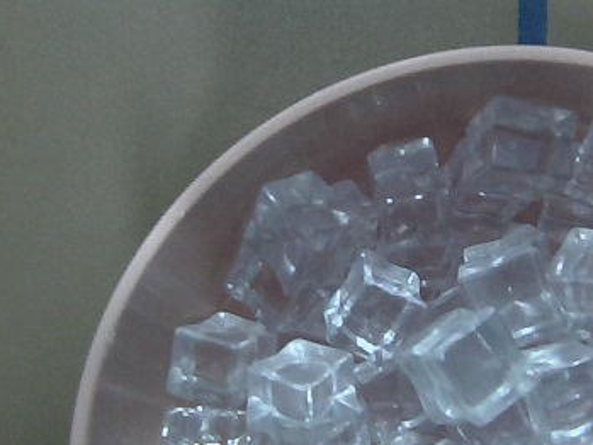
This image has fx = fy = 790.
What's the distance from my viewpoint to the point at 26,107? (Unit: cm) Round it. 28 centimetres
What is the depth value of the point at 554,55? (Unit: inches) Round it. 7 inches
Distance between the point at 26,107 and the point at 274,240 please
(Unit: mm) 120 millimetres
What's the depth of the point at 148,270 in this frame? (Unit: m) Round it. 0.18 metres
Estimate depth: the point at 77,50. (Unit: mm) 280 millimetres
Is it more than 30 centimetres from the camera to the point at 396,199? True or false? false
